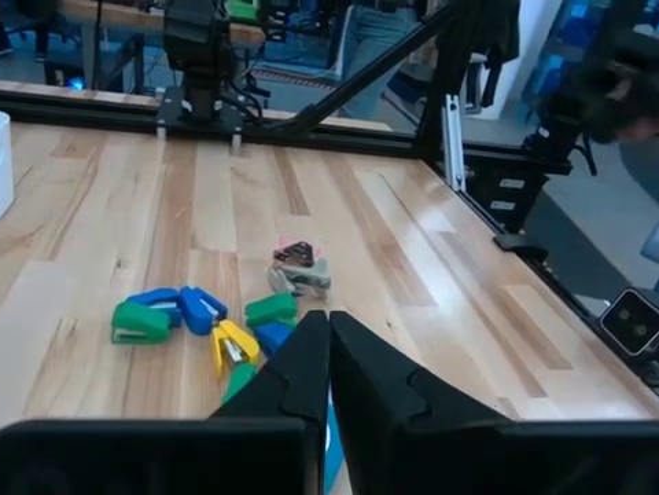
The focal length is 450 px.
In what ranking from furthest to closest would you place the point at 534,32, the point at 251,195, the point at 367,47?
the point at 534,32 > the point at 367,47 > the point at 251,195

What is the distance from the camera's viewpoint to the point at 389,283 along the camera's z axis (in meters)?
0.42

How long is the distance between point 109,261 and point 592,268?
2.38 meters

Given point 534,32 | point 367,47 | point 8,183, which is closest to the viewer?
point 8,183

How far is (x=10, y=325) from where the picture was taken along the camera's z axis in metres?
0.28

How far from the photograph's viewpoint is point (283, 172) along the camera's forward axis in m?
0.59

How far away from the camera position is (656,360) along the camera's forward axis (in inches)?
14.89

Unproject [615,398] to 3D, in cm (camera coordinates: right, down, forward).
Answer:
(21.5, 11.4, 35.4)

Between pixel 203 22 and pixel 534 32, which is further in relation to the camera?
pixel 534 32

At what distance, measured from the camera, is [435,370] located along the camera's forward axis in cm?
33.8

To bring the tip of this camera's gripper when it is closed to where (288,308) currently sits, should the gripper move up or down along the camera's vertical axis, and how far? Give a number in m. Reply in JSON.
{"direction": "down", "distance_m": 0.025}

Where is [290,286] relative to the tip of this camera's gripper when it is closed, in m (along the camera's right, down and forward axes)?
(-0.031, 0.011, 0.238)

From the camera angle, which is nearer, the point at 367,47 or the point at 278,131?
the point at 278,131

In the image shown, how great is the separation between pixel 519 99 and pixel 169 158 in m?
3.91

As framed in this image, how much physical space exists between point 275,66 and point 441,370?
11.135 feet

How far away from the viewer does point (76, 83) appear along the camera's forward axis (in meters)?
1.99

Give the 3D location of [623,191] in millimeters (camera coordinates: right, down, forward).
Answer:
(2050, -389, 3295)

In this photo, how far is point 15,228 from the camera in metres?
0.37

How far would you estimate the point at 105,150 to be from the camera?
1.773 feet

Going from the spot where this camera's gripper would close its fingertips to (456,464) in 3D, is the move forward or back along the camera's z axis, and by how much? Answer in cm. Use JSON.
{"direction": "back", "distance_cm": 6.5}

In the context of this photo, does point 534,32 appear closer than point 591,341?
No

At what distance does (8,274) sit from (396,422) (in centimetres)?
36.7

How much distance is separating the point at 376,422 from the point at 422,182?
61.2cm

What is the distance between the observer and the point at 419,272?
1.470 feet

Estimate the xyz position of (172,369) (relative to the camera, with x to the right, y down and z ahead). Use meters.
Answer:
(-0.104, 0.080, 0.284)

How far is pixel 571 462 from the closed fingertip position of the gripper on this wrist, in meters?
0.07

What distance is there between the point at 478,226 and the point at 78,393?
0.47m
